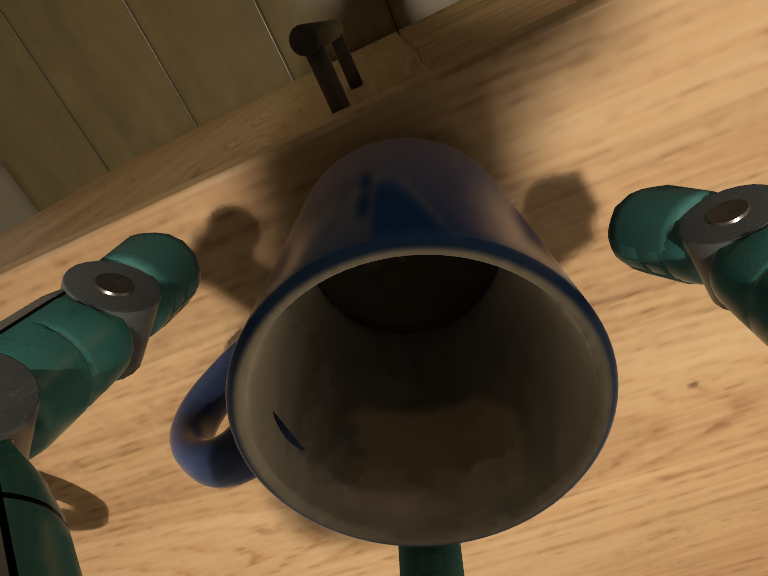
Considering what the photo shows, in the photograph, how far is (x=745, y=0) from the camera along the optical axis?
162mm

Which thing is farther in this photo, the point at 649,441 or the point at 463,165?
the point at 649,441

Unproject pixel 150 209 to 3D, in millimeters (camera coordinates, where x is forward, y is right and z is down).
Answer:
(191, -82, -28)

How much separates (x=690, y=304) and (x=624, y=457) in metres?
0.079

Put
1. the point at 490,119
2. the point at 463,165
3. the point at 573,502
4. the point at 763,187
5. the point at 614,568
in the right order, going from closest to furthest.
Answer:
the point at 763,187
the point at 463,165
the point at 490,119
the point at 573,502
the point at 614,568

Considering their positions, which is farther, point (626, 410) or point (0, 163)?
point (0, 163)

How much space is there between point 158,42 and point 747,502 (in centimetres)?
104.0

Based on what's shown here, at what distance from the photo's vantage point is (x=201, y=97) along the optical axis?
0.991 m

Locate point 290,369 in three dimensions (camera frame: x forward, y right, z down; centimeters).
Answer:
(14.7, -2.5, 2.2)

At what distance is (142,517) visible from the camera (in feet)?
0.852

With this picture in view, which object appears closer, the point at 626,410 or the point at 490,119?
the point at 490,119

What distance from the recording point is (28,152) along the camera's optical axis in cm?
103.5

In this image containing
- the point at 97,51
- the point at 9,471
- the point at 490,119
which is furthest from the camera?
the point at 97,51

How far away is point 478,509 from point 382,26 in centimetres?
95.4

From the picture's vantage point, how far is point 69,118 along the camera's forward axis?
1007 millimetres

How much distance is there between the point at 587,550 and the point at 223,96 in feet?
3.119

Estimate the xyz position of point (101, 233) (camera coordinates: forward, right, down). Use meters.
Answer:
(0.195, -0.101, -0.020)

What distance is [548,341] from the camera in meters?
0.142

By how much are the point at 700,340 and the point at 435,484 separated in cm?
13.9

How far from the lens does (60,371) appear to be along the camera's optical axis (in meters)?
0.077

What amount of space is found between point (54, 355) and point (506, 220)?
0.085 m

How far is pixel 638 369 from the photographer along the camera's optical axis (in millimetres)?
222

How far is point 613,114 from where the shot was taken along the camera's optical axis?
176 mm
